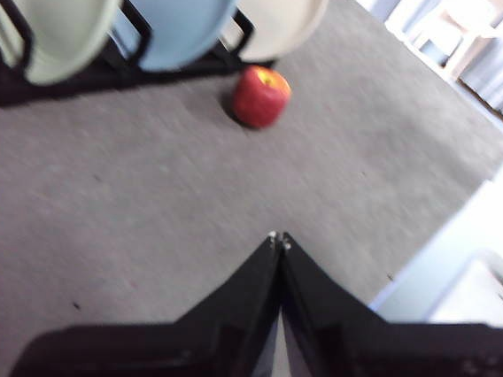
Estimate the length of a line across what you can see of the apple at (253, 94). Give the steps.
Physical size: about 6.6 cm
Opposite edges: (236, 84), (283, 112)
Size in the image = sqrt((283 - 236)^2 + (112 - 84)^2) = 55 px
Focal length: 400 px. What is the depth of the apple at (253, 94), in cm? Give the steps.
Depth = focal length * physical size / size in the image = 400 * 6.6 / 55 = 48.0 cm
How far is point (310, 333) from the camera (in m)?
0.077
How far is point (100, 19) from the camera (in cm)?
33.3
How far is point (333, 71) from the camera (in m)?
0.721
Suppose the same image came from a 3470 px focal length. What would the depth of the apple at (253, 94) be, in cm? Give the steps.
Depth = focal length * physical size / size in the image = 3470 * 6.6 / 55 = 416.4 cm
